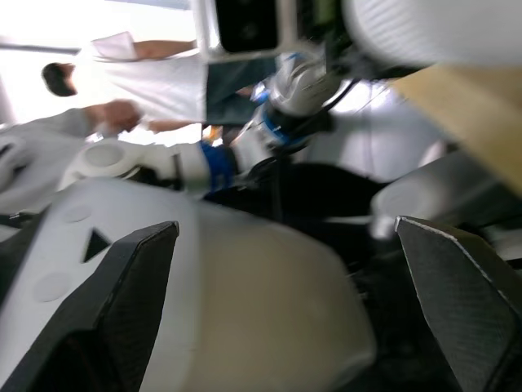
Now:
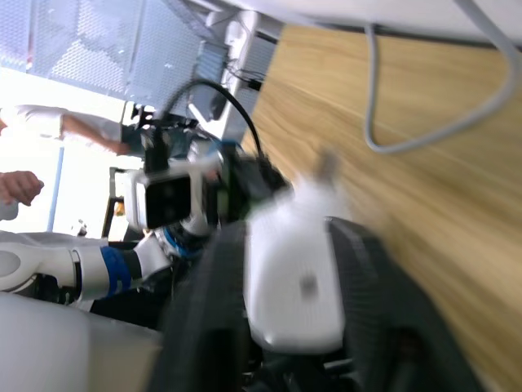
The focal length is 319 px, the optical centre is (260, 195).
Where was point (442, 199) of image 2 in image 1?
out of view
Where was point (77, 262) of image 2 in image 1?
[177, 154]
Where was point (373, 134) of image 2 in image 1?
out of view
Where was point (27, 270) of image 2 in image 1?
[131, 160]
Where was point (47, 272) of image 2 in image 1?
[150, 163]
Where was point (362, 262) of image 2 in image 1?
on the gripper
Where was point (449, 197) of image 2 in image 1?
out of view
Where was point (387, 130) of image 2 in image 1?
out of view
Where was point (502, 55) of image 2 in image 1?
out of view
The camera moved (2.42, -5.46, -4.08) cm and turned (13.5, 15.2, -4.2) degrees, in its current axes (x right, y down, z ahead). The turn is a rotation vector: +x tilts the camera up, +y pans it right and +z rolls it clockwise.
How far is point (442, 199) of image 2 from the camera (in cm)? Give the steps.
Match in image 1: out of view, so can't triangulate
Estimated depth ~ 28.4 cm
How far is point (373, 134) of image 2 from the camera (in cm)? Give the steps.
Match in image 1: out of view, so can't triangulate
Estimated depth ~ 36.9 cm
